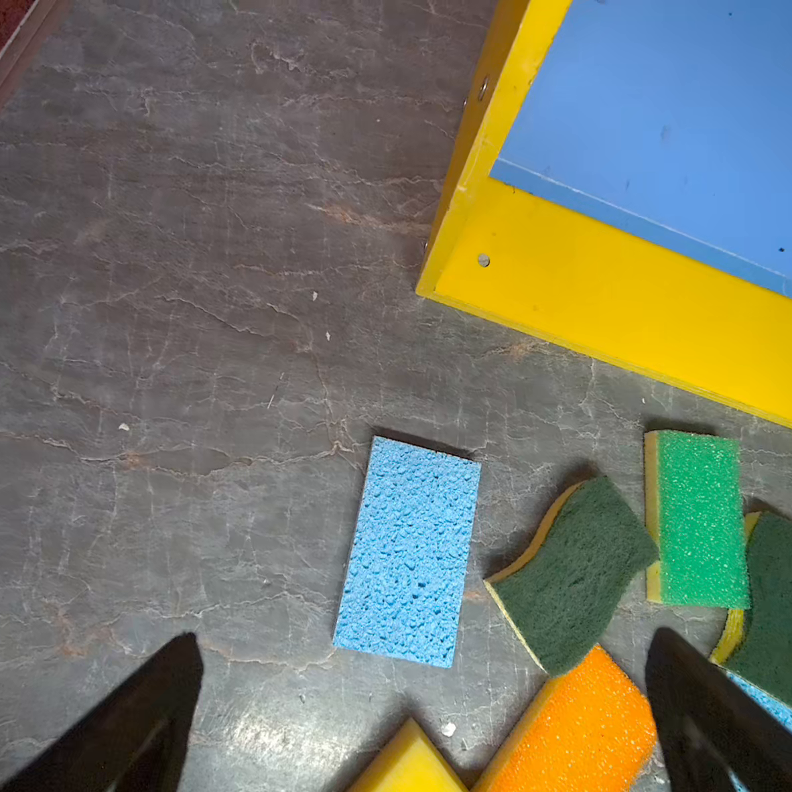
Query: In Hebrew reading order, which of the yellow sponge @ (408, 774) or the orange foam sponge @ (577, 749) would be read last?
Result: the yellow sponge
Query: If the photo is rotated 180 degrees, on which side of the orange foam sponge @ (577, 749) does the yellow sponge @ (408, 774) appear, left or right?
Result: right
